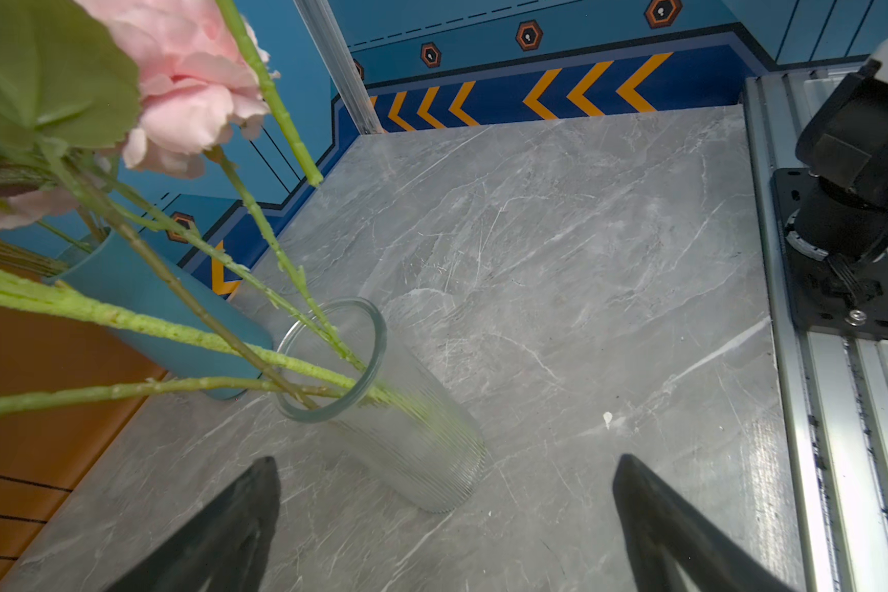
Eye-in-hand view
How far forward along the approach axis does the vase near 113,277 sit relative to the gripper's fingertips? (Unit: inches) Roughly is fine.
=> Roughly 9 in.
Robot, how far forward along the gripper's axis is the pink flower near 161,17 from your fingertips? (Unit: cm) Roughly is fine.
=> Roughly 7 cm.
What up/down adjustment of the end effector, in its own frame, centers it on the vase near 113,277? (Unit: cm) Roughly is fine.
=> Down by 5 cm.
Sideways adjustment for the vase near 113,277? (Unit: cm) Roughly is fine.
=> Left by 31 cm.
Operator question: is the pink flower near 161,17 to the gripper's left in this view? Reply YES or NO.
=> YES.
